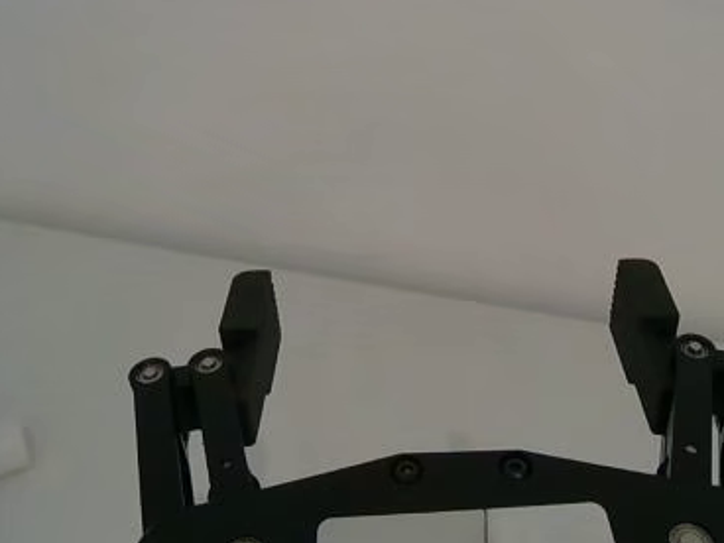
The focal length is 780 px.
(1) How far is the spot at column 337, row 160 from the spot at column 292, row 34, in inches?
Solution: 3.0in
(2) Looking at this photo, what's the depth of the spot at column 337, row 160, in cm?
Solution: 44.6cm
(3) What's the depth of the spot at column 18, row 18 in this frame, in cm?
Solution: 44.8cm
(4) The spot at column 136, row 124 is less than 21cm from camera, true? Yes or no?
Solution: no
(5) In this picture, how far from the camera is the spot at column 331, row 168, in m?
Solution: 0.450m
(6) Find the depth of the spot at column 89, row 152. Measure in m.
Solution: 0.487m
